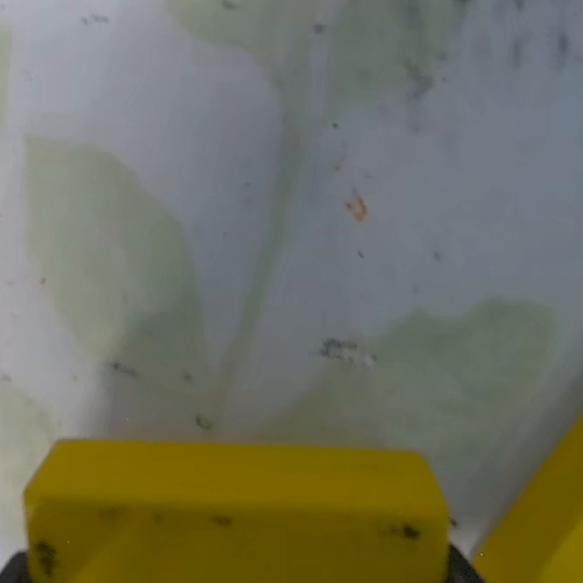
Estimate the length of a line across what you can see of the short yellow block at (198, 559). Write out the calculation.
Actual size ≈ 5.8 cm
Edge pixels: (30, 549), (444, 575)
Apparent size = sqrt((444 - 30)^2 + (575 - 549)^2) = 415 px
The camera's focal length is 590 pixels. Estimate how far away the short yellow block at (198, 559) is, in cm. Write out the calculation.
Distance from the camera = focal length * actual size / apparent size = 590 * 5.8 / 415 = 8.2 cm
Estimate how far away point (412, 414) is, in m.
0.106
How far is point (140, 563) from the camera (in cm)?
8.3
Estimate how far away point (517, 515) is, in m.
0.107
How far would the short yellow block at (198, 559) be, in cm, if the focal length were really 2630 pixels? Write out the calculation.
Distance from the camera = focal length * actual size / apparent size = 2630 * 5.8 / 415 = 36.8 cm
